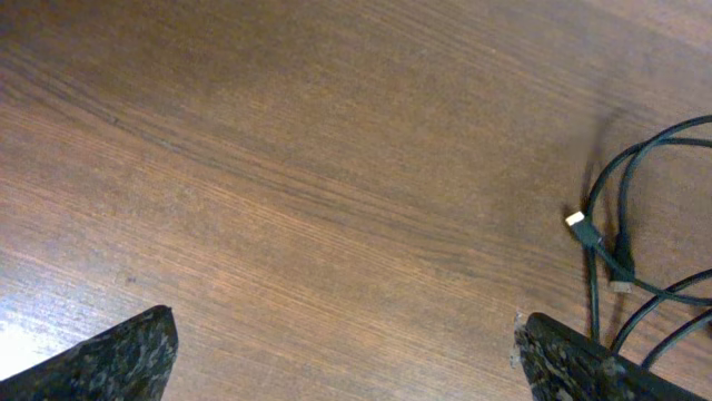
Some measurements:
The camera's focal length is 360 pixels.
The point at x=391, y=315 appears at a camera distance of 0.273 m.
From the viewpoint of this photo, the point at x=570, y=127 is 0.315 m away.
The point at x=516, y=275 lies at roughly 0.287 m from the camera.
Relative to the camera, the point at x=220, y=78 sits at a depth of 0.292 m.
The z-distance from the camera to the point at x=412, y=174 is 0.293 m.
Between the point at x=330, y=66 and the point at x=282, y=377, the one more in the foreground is the point at x=282, y=377.
